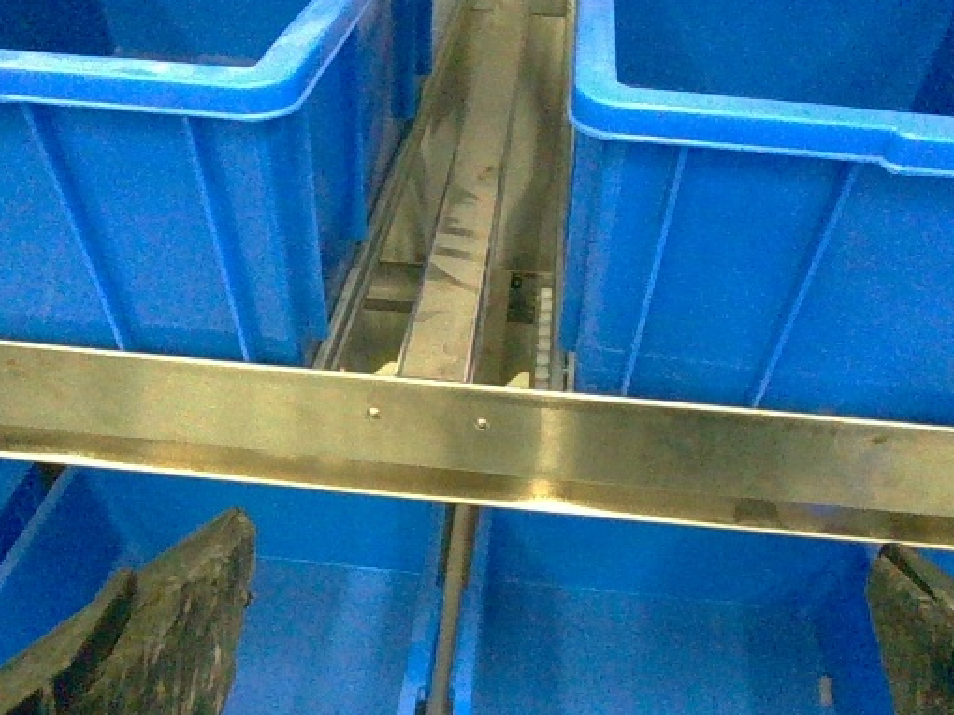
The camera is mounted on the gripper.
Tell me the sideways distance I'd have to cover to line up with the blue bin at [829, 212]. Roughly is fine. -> It's 12 centimetres to the right.
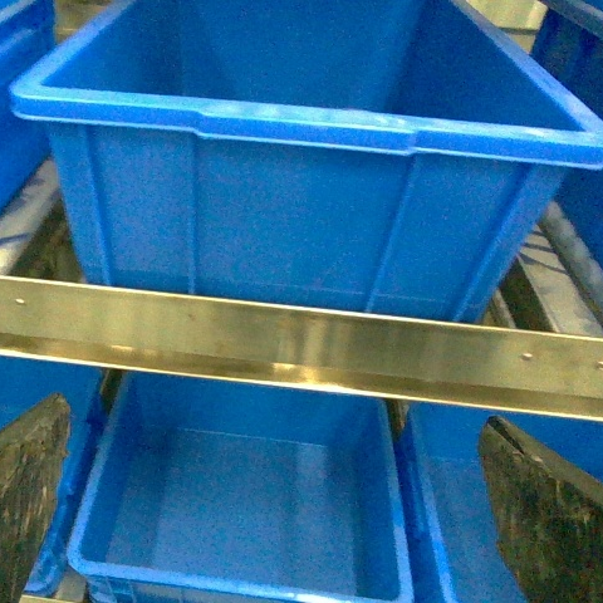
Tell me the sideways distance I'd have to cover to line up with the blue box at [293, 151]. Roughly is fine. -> It's 3 centimetres to the right.
